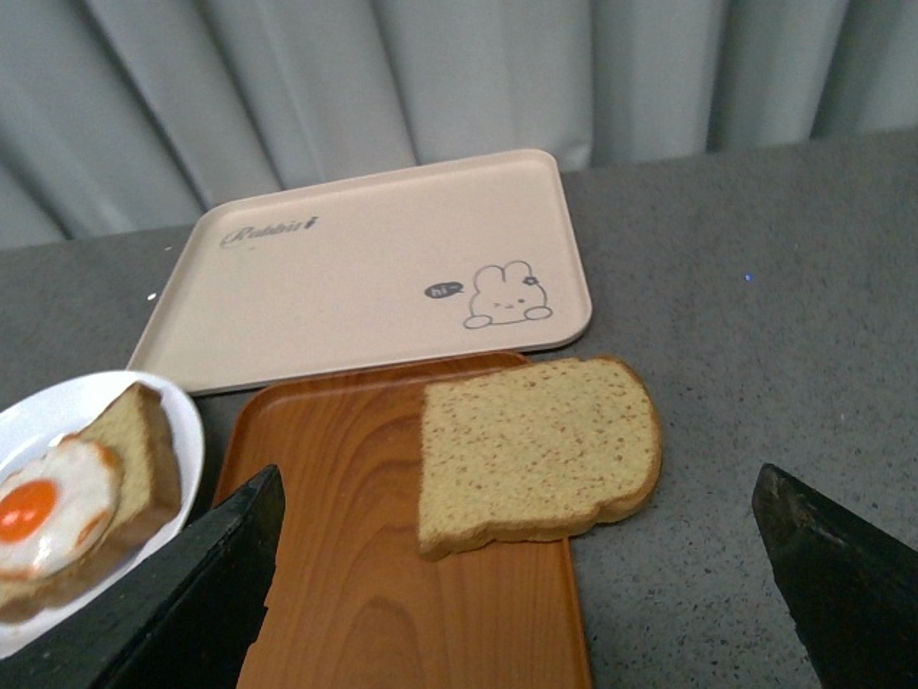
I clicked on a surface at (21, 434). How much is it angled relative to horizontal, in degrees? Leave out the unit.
33
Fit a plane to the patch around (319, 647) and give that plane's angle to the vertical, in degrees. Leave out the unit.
89
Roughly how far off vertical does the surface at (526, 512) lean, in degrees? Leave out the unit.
81
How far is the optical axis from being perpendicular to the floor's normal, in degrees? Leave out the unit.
47
